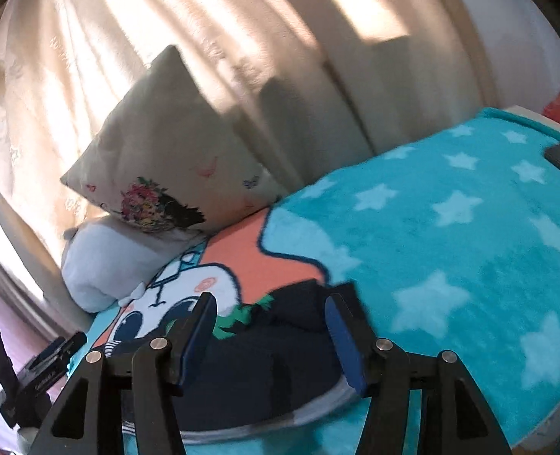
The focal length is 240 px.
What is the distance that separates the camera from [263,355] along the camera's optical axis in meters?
0.152

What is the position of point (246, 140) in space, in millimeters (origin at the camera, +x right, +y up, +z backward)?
(-53, 142, -363)

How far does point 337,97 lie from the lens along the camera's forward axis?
0.328 m

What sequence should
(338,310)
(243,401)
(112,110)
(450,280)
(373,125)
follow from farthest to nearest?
(373,125), (112,110), (450,280), (243,401), (338,310)

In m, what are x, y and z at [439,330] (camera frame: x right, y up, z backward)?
(0.111, -0.069, -0.124)

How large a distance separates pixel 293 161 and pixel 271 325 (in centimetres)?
28.9

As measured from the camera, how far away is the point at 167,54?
8.68 inches

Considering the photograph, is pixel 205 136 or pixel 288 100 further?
pixel 288 100

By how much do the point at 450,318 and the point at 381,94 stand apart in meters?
0.355

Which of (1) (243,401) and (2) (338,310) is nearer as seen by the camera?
(2) (338,310)

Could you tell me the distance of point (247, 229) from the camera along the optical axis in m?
0.379

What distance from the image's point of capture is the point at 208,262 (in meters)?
0.366

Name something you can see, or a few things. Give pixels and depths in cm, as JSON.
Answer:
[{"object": "turquoise star-patterned blanket", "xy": [465, 240], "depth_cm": 16.2}, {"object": "pants", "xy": [274, 366], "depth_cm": 14.0}]

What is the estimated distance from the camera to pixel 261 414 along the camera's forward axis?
0.112 meters

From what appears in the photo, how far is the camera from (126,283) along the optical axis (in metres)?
0.412

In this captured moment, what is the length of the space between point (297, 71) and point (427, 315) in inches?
14.01

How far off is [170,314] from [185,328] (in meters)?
0.281

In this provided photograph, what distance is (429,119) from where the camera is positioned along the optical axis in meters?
0.341
